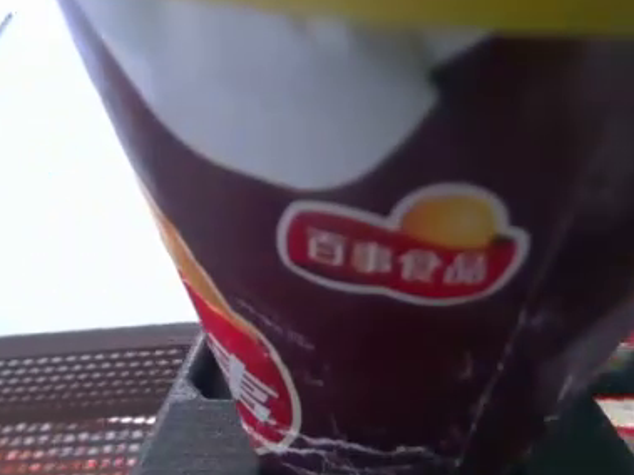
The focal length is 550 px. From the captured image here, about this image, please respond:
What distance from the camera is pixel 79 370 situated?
401 millimetres

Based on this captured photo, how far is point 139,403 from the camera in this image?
420 mm

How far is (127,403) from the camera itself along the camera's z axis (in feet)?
1.370

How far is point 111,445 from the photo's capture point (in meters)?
0.414

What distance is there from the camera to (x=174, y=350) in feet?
1.270

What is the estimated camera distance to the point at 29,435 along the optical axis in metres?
0.421
